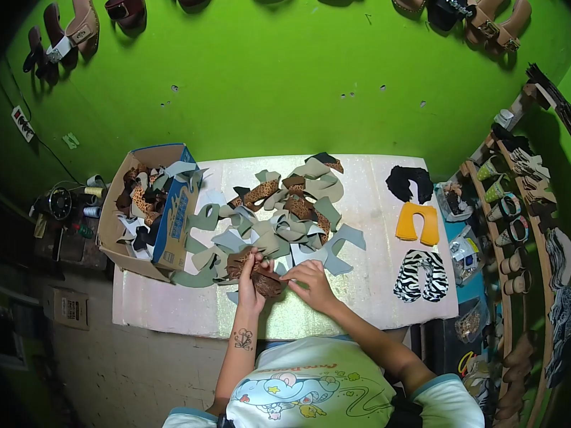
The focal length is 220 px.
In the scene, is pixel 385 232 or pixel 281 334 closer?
pixel 281 334

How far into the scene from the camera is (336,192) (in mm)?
687

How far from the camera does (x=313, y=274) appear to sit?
1.401ft

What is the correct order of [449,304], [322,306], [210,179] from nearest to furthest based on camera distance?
[322,306]
[449,304]
[210,179]

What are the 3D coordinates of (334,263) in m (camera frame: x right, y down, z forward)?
(0.139, 0.141, 0.607)

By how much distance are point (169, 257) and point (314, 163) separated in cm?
53.7

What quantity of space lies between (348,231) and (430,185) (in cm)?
34.4

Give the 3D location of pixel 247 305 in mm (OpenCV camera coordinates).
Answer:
(-74, 173, 391)

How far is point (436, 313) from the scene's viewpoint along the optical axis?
0.510 meters

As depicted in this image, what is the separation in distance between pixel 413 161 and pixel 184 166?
0.781m

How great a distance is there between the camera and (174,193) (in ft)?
1.801

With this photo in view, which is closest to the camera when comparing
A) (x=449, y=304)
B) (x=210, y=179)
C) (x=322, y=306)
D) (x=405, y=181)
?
(x=322, y=306)

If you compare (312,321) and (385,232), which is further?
(385,232)

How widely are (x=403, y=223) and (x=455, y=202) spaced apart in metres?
0.356

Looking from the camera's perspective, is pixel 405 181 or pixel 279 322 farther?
pixel 405 181

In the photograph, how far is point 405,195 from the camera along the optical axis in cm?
65.9

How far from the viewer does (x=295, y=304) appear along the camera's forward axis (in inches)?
22.37

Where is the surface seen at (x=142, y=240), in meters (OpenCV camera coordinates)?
(-0.430, 0.079, 0.555)

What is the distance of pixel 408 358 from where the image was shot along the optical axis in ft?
0.999

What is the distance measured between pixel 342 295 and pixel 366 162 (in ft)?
1.505

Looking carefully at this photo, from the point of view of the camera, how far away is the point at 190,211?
671 millimetres

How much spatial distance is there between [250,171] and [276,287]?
43.4 centimetres

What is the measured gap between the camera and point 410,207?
0.639 m
